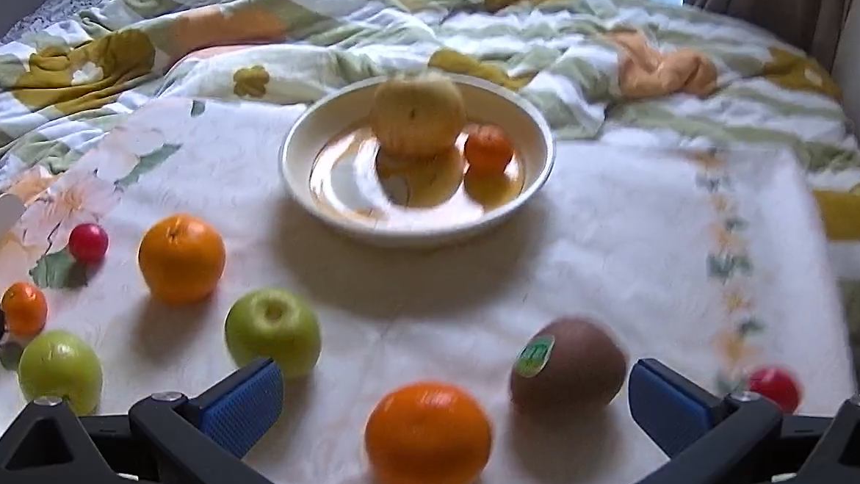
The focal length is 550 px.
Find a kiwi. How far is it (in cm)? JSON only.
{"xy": [568, 366], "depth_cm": 24.2}
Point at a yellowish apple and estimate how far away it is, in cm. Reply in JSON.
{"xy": [418, 117], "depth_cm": 36.9}
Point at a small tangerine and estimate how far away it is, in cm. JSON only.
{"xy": [488, 147], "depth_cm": 37.4}
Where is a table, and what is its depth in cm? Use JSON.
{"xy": [629, 260], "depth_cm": 33.8}
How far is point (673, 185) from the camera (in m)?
0.394
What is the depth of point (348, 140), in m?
0.417
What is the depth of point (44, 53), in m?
0.827
